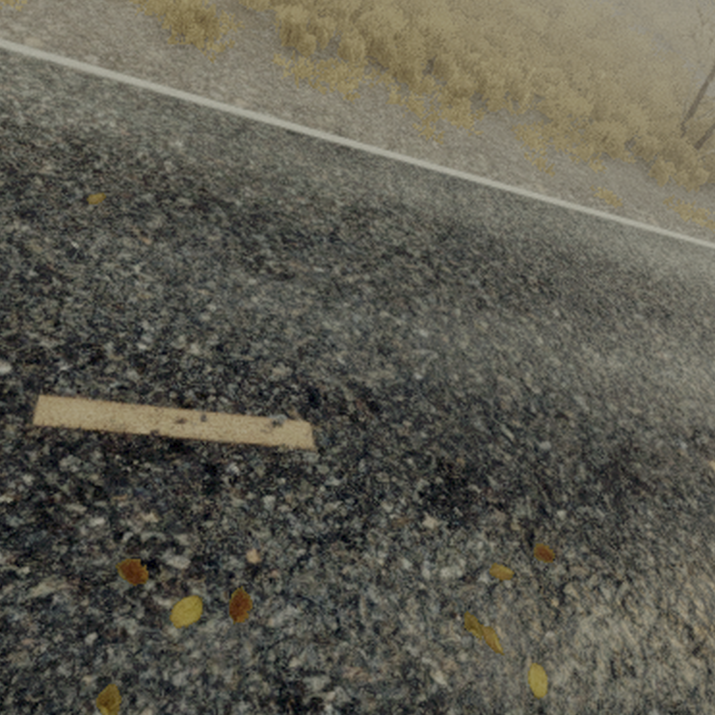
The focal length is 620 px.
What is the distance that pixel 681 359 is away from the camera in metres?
6.14

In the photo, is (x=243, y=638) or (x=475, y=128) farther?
(x=475, y=128)

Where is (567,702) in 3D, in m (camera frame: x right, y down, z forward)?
(1.07, 1.75, 3.44)

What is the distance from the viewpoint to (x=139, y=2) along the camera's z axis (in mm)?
6524

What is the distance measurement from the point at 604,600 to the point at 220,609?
7.70 feet

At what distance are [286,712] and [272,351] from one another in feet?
6.42

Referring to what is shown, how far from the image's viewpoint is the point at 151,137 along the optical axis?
484cm

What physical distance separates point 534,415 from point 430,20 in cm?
659

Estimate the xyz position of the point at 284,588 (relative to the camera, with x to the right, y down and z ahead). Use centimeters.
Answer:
(-37, 111, 310)

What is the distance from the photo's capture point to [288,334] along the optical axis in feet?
13.5

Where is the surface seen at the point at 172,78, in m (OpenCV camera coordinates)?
(-1.87, -2.83, 5.86)

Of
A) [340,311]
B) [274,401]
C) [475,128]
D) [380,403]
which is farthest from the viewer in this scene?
[475,128]

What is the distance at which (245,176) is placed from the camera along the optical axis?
5.05 metres

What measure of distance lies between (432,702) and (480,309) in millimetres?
3024

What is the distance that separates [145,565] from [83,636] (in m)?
0.36

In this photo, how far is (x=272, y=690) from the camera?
2822 mm

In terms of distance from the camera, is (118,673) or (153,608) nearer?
(118,673)

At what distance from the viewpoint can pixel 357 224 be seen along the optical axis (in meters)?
5.29

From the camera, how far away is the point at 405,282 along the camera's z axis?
5.03 meters

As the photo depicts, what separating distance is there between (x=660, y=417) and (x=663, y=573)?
59.1 inches

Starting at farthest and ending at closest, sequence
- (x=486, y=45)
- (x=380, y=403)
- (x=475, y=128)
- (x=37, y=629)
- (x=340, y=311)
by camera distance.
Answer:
1. (x=486, y=45)
2. (x=475, y=128)
3. (x=340, y=311)
4. (x=380, y=403)
5. (x=37, y=629)

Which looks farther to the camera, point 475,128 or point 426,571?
point 475,128

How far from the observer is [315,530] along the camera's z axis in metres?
3.35
